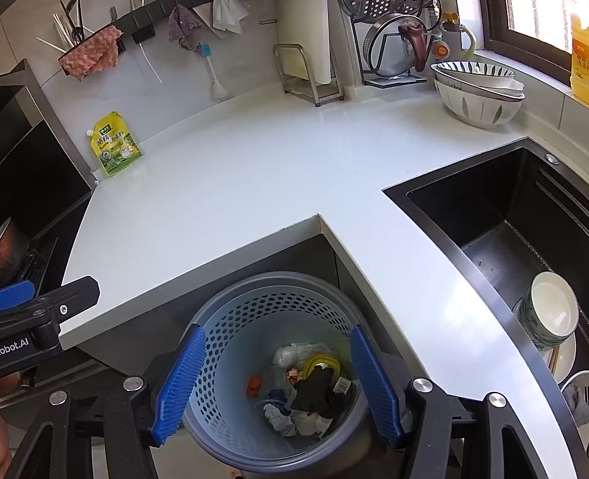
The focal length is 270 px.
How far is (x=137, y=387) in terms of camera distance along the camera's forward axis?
6.6 cm

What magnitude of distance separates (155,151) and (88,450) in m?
0.808

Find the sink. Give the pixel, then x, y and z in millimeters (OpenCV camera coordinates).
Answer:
[498, 230], at (466, -34, 496)

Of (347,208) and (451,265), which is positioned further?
(347,208)

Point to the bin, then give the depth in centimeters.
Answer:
(276, 390), 47.6 centimeters

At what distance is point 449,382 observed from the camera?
180 mm

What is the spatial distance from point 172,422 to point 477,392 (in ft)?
0.758

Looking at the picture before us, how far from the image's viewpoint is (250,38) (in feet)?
2.079

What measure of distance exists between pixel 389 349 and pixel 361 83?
59.8 cm

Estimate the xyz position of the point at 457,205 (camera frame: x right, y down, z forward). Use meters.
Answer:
(0.277, -0.063, 0.405)

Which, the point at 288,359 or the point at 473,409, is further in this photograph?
the point at 288,359

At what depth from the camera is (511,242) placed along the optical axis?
46.9 cm

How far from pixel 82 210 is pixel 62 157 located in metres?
0.180

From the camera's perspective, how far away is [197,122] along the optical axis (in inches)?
28.96

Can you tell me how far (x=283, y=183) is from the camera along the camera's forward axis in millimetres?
417

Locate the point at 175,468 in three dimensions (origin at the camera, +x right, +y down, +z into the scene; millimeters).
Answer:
(-470, 911, 729)

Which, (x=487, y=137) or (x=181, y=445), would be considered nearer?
(x=487, y=137)

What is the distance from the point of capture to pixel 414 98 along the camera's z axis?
22.97 inches

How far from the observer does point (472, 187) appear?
394mm
